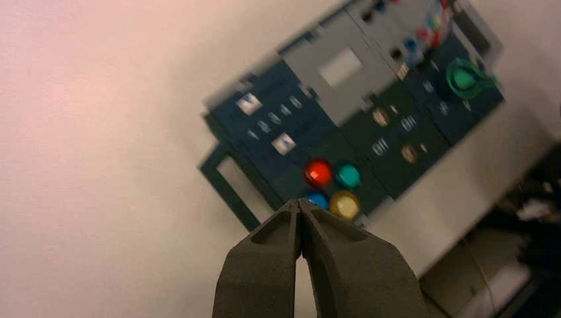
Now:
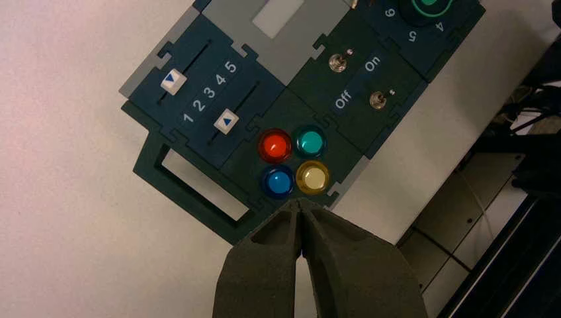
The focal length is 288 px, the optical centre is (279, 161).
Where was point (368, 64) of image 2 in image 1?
[405, 123]
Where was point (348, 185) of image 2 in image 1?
[373, 221]
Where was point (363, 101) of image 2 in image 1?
[397, 150]
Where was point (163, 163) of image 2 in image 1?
[215, 171]
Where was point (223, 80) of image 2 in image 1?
[288, 111]
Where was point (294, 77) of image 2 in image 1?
[343, 120]
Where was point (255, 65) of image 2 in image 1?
[315, 105]
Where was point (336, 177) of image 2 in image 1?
[364, 210]
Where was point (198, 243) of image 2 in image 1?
[223, 250]
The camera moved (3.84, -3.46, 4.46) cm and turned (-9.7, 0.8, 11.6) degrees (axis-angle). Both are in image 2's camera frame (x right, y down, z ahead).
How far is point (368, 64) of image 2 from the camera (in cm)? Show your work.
Match in image 1: (405, 123)
Lens distortion: small
Corrected for the turn = (405, 123) rotated by (9.7, -0.8, -11.6) degrees = (390, 47)
Shift in x = 390 - 368 = 22 px
Pixels from centre = 390 - 279 = 111 px
Depth = (focal length * move right - pixels from centre * move ahead) / shift = (288 * 3.84 - 111 * 4.46) / 22 = (1105.92 - 495.06) / 22 = 610.86 / 22 = 27.8 cm
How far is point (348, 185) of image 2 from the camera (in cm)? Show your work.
Match in image 1: (373, 221)
Lens distortion: small
Corrected for the turn = (373, 221) rotated by (9.7, -0.8, -11.6) degrees = (372, 152)
Shift in y = 152 - 185 = -33 px
Pixels from centre = 152 - 161 = -9 px
Depth = (focal length * move down - pixels from centre * move ahead) / shift = (288 * (-3.46) - (-9) * 4.46) / (-33) = (-996.48 - (-40.14)) / (-33) = -956.34 / (-33) = 29.0 cm
